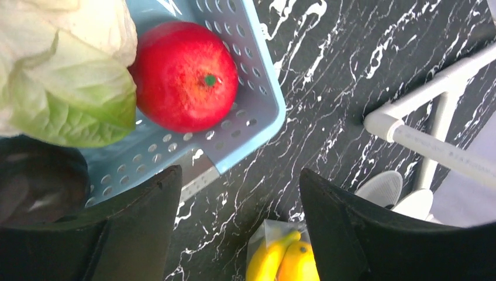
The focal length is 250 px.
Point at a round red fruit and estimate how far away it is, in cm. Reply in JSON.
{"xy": [183, 71], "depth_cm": 15.2}
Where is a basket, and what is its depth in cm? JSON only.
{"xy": [126, 162], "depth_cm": 20.1}
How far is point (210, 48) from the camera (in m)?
0.158
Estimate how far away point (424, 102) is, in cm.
38.5
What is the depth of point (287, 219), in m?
0.397
